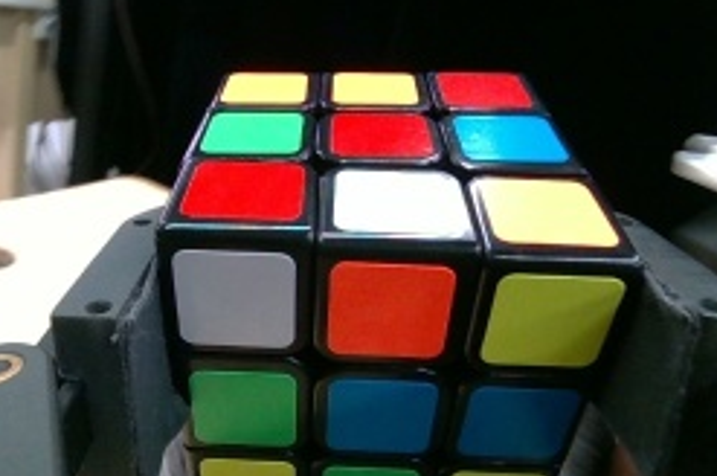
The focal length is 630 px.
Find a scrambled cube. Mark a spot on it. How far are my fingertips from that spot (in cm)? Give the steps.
Where the fingertips would meet: pixel (367, 273), depth ≈ 11.2 cm
Scrambled cube: pixel (393, 312), depth ≈ 8.5 cm
Ahead = object depth - fingertip depth = 8.5 - 11.2 = -2.7 cm
Right of the fingertips ≈ 0.1 cm
Down from the fingertips ≈ 0.4 cm
Distance = √(ahead² + right² + down²) = √((-2.7)² + 0.1² + 0.4²) = 2.7 cm
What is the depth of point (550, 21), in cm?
108.5
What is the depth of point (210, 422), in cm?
9.8
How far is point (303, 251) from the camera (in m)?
0.081
